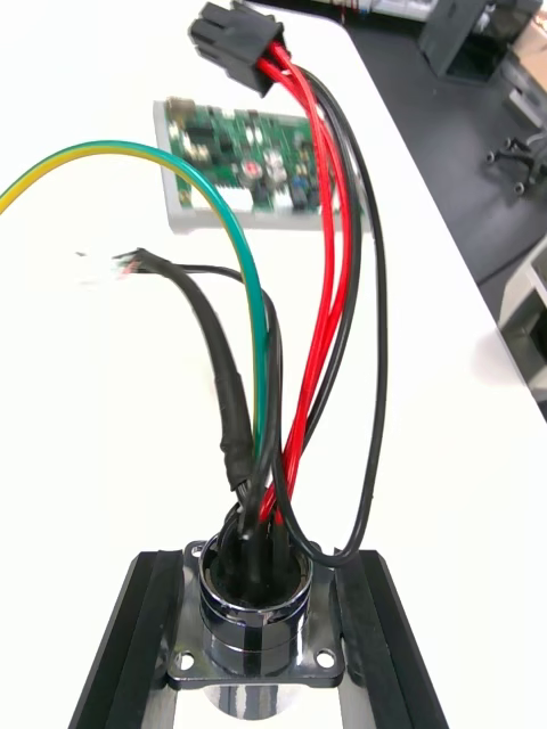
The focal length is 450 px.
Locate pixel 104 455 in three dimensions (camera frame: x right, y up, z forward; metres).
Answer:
(-0.143, -0.080, 0.385)

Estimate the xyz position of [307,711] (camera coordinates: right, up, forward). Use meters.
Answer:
(0.029, -0.274, 0.346)

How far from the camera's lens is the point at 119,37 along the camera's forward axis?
68.7 cm

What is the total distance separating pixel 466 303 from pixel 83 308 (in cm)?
51.1

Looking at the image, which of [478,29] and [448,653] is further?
[478,29]

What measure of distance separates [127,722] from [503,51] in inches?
133.77

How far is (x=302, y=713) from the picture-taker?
345mm

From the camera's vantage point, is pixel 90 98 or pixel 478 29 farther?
pixel 478 29

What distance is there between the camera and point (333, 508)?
436mm

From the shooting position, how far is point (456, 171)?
210.6cm

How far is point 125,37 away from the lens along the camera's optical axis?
27.23 inches

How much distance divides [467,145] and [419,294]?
2071 mm

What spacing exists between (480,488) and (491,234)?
176.9 cm

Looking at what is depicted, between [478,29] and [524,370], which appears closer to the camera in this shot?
[524,370]

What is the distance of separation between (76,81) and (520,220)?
204.3 cm

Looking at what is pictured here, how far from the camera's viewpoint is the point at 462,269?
68.1 cm

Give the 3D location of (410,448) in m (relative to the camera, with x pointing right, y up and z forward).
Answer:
(0.158, -0.096, 0.499)

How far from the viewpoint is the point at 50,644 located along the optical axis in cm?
31.8

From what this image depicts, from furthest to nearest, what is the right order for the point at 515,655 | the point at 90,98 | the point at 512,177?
the point at 512,177 → the point at 90,98 → the point at 515,655

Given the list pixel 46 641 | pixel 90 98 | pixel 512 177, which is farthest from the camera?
pixel 512 177

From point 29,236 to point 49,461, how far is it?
0.244 metres

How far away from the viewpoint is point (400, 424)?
512 millimetres

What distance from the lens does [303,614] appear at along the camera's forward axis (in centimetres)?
9.8
